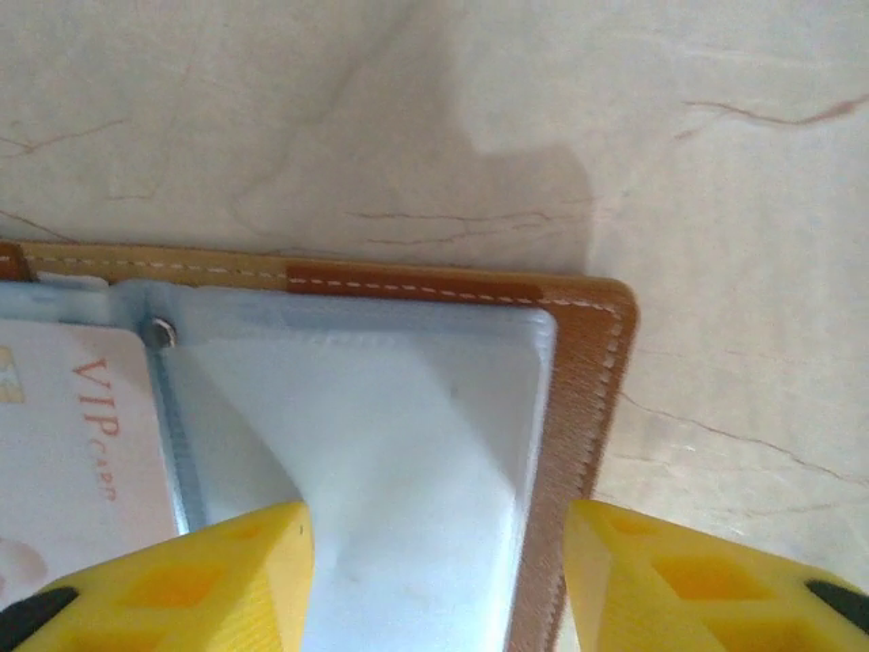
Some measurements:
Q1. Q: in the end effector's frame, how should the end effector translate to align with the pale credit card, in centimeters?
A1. 6.6 cm left; 0.1 cm up

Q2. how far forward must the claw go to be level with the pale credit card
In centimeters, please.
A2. about 0.7 cm

